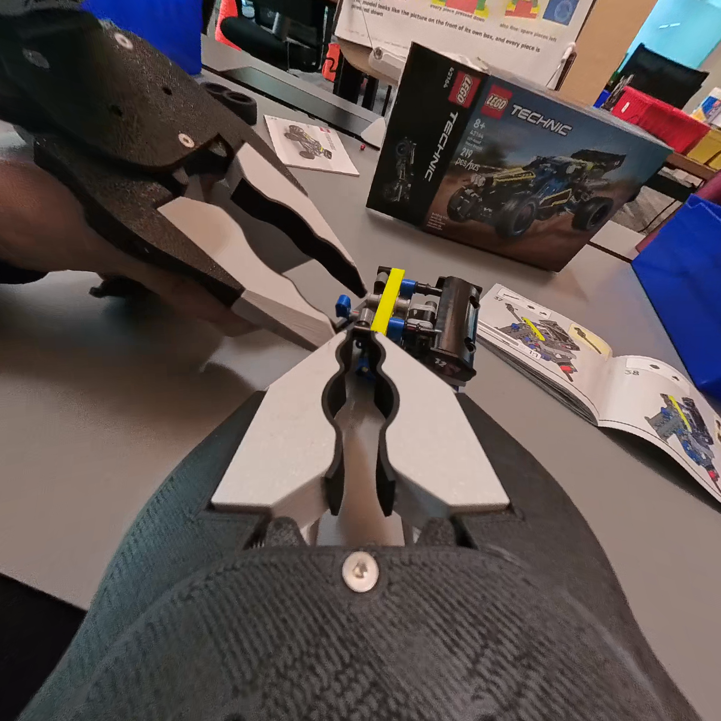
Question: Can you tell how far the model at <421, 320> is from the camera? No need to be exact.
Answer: 169 mm

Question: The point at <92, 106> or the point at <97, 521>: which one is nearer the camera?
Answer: the point at <92, 106>

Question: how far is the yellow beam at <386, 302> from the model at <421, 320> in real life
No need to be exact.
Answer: 22 mm

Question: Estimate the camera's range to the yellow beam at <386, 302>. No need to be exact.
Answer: 166 mm

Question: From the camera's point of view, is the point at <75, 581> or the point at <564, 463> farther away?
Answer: the point at <564, 463>

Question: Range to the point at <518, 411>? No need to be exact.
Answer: 230 mm

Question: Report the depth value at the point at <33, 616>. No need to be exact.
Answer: 108 mm

